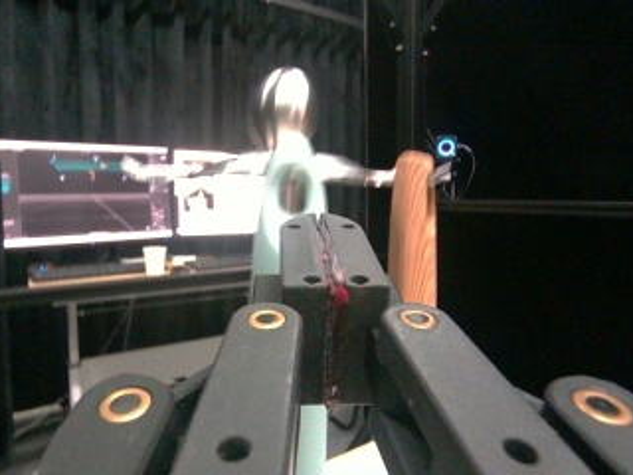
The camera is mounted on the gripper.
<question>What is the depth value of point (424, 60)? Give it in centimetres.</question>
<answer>Around 156.0 cm.</answer>
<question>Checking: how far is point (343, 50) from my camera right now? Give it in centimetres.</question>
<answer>Around 252.2 cm.</answer>
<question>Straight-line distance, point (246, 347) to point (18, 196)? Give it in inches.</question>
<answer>Around 60.9 in.</answer>
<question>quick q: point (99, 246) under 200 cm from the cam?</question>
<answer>Yes.</answer>
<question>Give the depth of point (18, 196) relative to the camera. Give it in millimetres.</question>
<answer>Around 1284 mm.</answer>
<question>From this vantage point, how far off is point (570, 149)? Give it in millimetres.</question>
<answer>Around 1231 mm.</answer>
